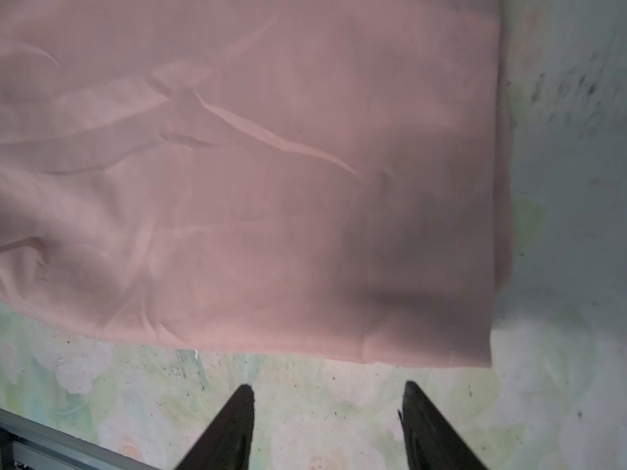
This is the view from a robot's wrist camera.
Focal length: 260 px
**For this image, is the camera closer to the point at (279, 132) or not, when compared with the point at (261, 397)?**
Yes

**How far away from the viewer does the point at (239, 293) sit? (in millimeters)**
166 mm

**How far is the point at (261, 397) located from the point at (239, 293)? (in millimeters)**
80 mm

